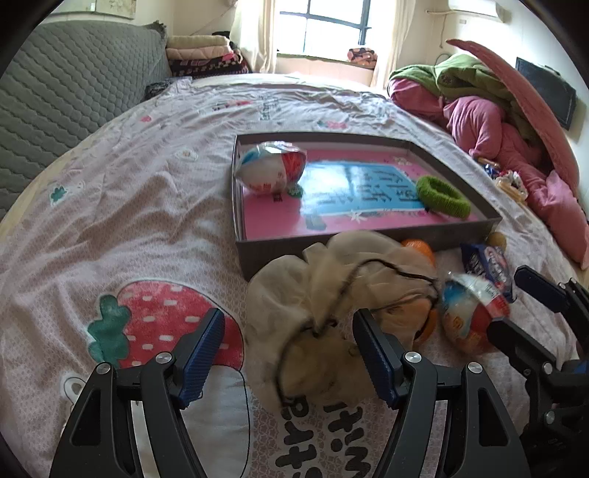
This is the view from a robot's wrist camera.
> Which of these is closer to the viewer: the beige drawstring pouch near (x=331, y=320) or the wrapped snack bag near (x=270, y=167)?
The beige drawstring pouch
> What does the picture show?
It shows a bed with a shallow box, a crumpled beige fabric item and some colourful wrapped items, with black gripper fingers in the foreground.
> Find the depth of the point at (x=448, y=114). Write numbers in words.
Sixty centimetres
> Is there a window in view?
Yes, there is a window at the back of the room.
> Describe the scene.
A robot gripper with black fingers is over a bed covered with a strawberry-print sheet. A shallow box with a pink inside sits on the bed, holding a shiny wrapped item and a fuzzy green band, with a beige fabric item and other wrapped items in front of it. Folded fabrics, pink and green bedding and a bright window are in the background.
